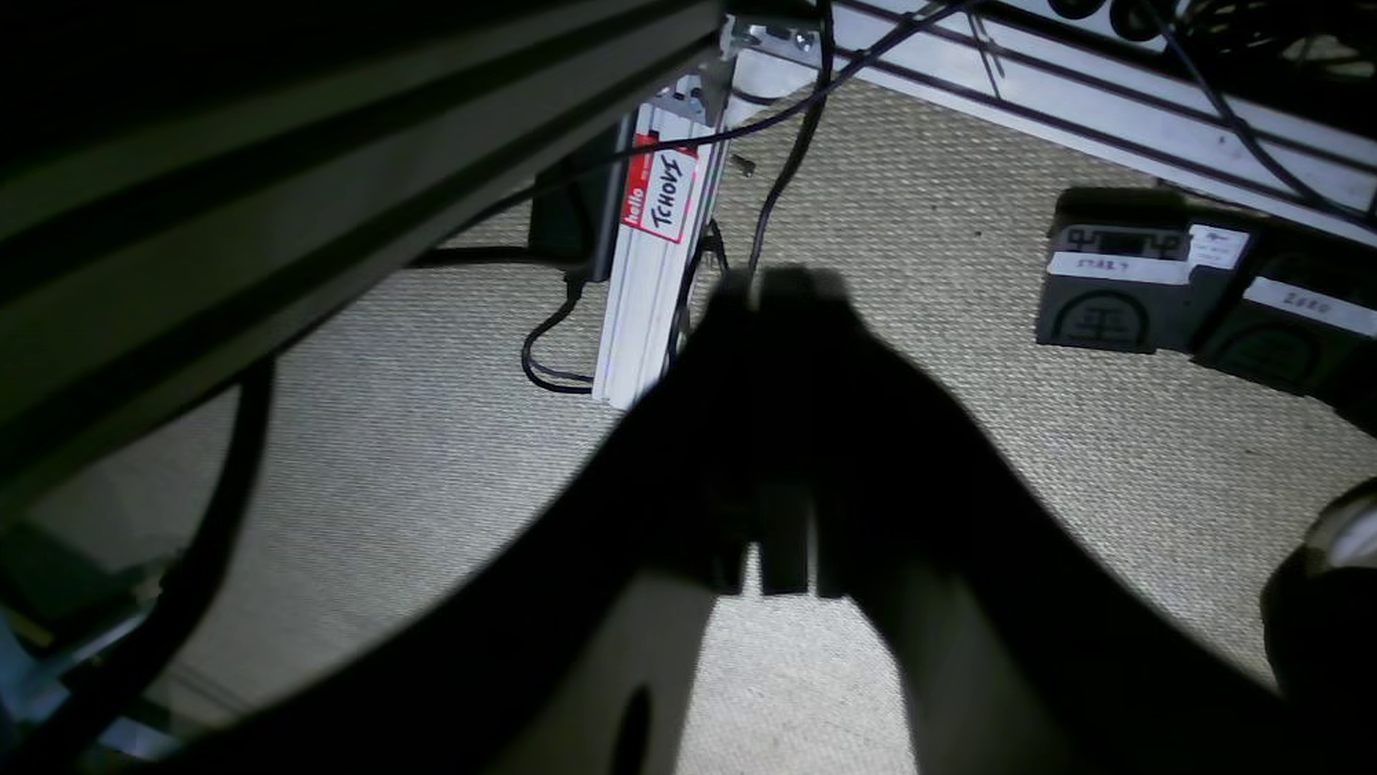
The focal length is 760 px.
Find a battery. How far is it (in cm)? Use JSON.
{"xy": [1149, 249], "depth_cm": 54.8}
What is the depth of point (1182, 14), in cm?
44.3
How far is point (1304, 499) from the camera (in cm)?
74.0
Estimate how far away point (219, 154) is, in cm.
14.8
